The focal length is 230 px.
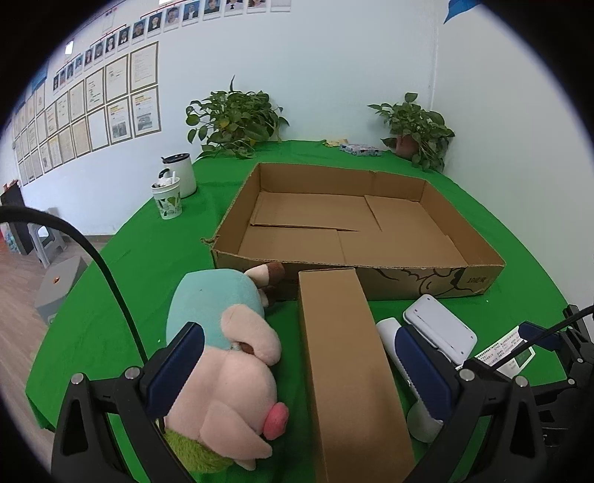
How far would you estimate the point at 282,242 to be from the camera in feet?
1.28

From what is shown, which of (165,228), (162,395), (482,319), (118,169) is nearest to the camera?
(162,395)

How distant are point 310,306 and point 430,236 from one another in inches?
14.87

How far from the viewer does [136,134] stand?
104.6 cm

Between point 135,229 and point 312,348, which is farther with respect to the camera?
point 135,229

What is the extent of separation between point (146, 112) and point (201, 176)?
928mm

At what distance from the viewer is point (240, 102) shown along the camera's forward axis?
866 mm

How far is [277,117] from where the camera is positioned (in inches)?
38.89

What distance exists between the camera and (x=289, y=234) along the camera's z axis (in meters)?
0.41

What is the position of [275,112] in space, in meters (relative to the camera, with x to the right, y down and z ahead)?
(-0.127, -0.781, 1.046)

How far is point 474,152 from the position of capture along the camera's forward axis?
27.94 inches

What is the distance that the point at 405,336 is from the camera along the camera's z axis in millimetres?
93

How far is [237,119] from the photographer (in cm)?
84.3

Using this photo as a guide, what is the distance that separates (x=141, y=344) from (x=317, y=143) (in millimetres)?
1176

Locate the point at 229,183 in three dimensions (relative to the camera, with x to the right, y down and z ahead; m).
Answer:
(-0.195, -0.207, 0.597)

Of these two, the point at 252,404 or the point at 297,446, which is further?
the point at 297,446

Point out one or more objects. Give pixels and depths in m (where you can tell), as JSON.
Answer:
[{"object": "barcode", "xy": [500, 349]}, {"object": "white handheld fan", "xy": [390, 334]}, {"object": "long brown carton", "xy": [349, 372], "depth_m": 0.148}, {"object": "plush pig", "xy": [230, 368], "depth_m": 0.140}, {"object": "patterned cup", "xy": [169, 197], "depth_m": 0.422}, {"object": "small patterned box", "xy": [360, 149], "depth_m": 0.956}]

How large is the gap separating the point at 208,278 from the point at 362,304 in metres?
0.14
